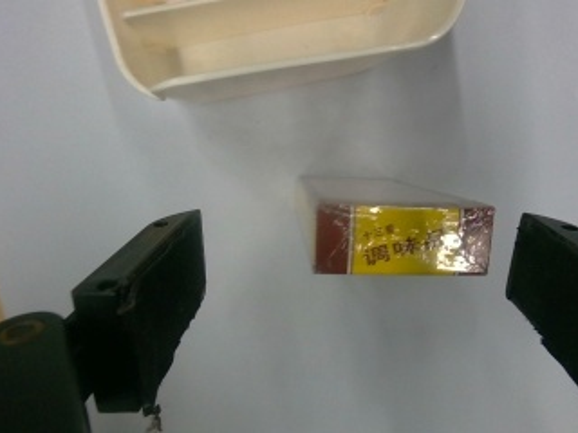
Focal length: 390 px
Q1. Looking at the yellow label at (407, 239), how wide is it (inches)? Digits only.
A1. 0.8

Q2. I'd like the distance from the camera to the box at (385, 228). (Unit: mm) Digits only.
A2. 125

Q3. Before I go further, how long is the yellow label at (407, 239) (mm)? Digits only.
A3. 35

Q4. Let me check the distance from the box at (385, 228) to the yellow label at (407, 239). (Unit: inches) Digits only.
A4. 0.3

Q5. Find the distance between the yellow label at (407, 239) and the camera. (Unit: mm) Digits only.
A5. 126

